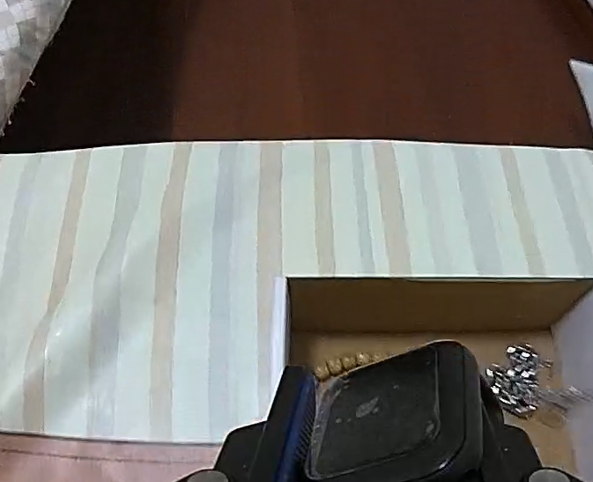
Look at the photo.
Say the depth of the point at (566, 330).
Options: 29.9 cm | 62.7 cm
29.9 cm
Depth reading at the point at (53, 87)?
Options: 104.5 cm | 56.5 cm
104.5 cm
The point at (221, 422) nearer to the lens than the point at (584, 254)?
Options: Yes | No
Yes
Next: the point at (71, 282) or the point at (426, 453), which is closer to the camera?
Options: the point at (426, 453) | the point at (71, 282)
the point at (426, 453)
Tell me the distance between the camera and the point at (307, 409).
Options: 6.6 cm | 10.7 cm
10.7 cm
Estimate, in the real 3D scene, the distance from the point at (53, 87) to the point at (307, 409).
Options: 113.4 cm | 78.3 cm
113.4 cm
